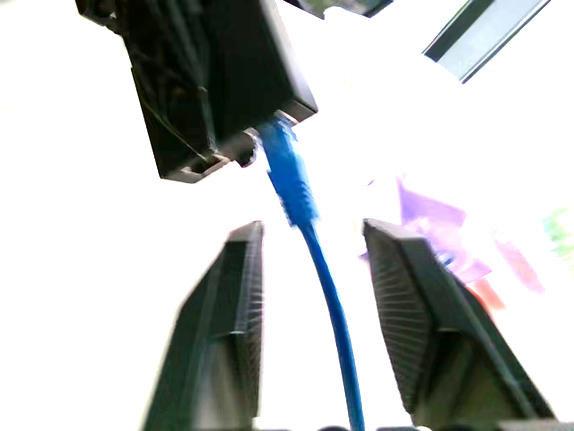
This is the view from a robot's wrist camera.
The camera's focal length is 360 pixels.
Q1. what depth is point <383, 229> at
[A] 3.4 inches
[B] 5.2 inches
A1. [A] 3.4 inches

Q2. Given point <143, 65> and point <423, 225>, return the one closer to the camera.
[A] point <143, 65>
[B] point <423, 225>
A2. [A] point <143, 65>

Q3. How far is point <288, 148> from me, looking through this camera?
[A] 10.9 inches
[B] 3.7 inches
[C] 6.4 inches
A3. [B] 3.7 inches

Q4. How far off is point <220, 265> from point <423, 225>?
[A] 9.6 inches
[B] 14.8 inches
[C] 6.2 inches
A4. [A] 9.6 inches

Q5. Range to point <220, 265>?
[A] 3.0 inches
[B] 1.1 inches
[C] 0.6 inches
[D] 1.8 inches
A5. [A] 3.0 inches

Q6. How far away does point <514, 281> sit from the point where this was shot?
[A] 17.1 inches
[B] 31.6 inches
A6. [A] 17.1 inches

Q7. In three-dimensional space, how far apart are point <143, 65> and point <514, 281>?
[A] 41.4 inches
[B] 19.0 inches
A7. [B] 19.0 inches

